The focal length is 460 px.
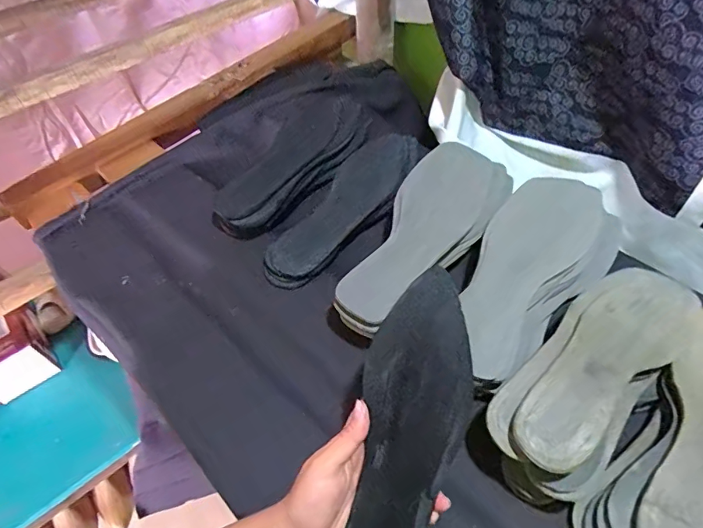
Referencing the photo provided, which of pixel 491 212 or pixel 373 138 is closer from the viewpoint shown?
pixel 491 212

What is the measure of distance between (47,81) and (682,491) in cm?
64.5

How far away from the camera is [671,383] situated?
1.270ft

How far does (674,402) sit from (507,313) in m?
0.15

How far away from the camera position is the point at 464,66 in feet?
2.02

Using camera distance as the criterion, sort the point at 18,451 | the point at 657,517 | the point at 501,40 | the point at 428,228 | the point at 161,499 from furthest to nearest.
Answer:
the point at 161,499 > the point at 18,451 > the point at 501,40 > the point at 428,228 > the point at 657,517

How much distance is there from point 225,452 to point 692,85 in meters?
0.65

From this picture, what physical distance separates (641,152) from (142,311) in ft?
2.16

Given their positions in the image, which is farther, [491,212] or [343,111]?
[343,111]

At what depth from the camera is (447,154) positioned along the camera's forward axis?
526 millimetres

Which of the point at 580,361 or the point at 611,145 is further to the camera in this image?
the point at 611,145

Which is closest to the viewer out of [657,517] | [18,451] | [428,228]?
[657,517]

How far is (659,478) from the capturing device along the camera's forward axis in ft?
1.09

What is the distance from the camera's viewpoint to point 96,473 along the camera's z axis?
669mm

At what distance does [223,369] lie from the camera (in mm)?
516

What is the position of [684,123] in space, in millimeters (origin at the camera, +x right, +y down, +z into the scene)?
(387, -163, 532)

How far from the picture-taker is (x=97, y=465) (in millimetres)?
663

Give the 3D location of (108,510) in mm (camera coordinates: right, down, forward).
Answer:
(-507, 514, 946)

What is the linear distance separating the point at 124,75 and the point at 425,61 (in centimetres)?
61.6

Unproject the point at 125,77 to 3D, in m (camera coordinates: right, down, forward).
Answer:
(-0.474, -0.389, 0.949)

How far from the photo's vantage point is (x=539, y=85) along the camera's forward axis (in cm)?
66.6

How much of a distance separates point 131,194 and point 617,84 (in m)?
0.65

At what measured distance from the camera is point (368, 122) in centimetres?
64.1
